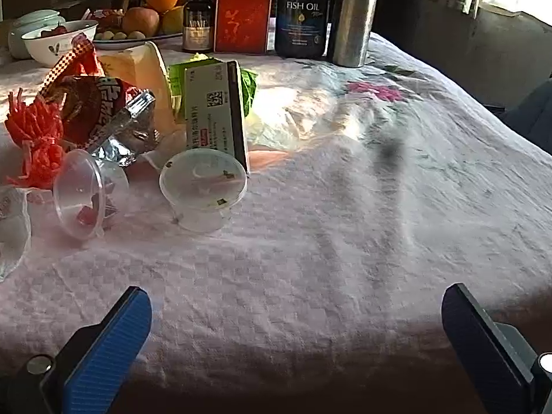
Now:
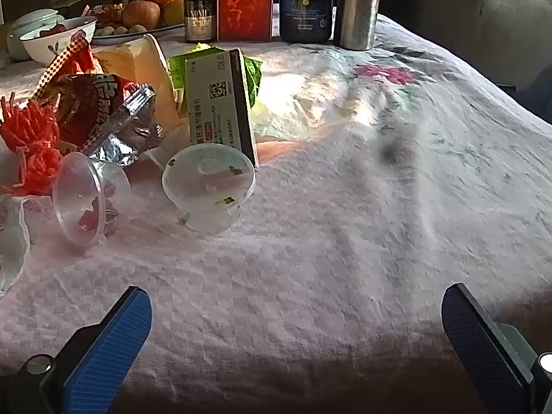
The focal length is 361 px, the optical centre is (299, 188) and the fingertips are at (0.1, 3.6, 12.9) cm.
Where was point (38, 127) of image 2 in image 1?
[43, 123]
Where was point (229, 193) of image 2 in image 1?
[222, 196]
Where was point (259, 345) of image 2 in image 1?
[246, 336]
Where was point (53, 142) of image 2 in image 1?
[57, 139]
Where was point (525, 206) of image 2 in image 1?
[503, 220]
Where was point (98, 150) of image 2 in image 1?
[98, 150]
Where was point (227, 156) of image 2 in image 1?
[221, 161]
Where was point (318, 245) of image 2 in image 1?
[303, 247]
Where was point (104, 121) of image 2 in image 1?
[106, 122]
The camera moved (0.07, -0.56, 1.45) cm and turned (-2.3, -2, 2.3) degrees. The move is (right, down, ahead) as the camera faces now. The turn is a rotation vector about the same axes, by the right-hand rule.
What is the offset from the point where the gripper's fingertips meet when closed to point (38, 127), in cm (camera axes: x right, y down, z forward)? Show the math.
Same point in image 1: (43, 123)
Lens distortion: too large to triangulate
Depth ≈ 18.0 cm
Right of the camera ≈ -16.3 cm
Down from the camera ≈ -3.8 cm
From the fingertips = (right, down, depth) − fingertips = (-16.3, -3.8, 18.0) − (0.1, 3.6, 12.9) = (-16.4, -7.4, 5.1) cm
Would closing now pinch that exact spot? no
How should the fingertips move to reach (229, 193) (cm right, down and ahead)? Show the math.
Same point in image 1: (222, 196)
Lens distortion: small
With the camera's turn undone = (222, 196) rotated by (2.3, 2, -2.3) degrees = (235, 184)
Parallax in y = 184 − 193 = -9 px, too small to triangulate
Depth ≈ 20.6 cm
Right of the camera = (x − centre x) × depth / focal length = (229 − 299) × 20.6 / 361 = -4.0 cm
Down from the camera = (y − centre y) × depth / focal length = (193 − 188) × 20.6 / 361 = 0.3 cm
From the fingertips = (right, down, depth) − fingertips = (-4.0, 0.3, 20.6) − (0.1, 3.6, 12.9) = (-4.1, -3.3, 7.7) cm
Would closing now pinch that exact spot? no
